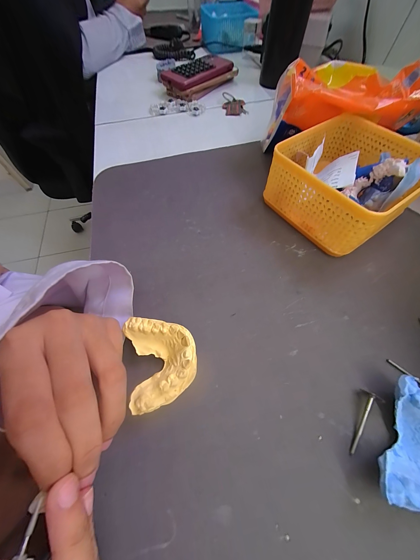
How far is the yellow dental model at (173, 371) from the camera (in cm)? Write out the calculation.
Edge pixels: (140, 317), (140, 415)
Actual size ≈ 8.1 cm
Size in pixels = 415 - 317 = 98 px
Focal length ≈ 200 px
Depth = focal length × actual size / size in pixels = 200 × 8.1 / 98 = 16.5 cm
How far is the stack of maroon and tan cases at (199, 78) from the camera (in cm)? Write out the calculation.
Edge pixels: (167, 94), (237, 68)
Actual size ≈ 16.3 cm
Size in pixels = √((237 - 167)² + (94 - 68)²) = 75 px
Depth = focal length × actual size / size in pixels = 200 × 16.3 / 75 = 43.5 cm
